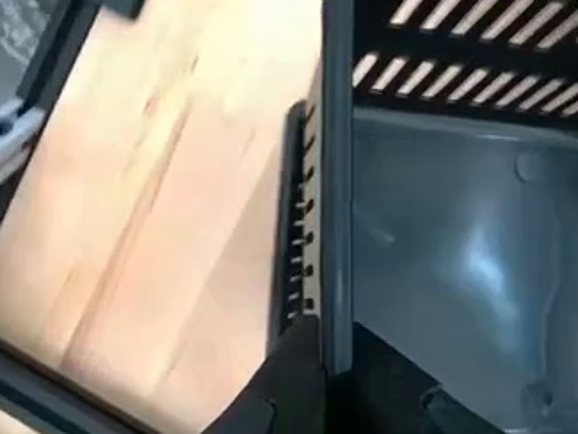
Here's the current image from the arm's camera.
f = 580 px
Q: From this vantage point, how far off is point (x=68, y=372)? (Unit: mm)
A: Point (x=68, y=372) sits about 269 mm away.
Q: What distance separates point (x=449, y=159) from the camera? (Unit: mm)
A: Somewhere near 188 mm.
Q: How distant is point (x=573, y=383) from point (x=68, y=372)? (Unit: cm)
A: Looks like 21.4 cm.
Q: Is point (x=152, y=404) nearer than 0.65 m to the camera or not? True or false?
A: True
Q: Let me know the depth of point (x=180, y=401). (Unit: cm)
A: 26.4 cm from the camera.
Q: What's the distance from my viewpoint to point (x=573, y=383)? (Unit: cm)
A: About 18.8 cm.
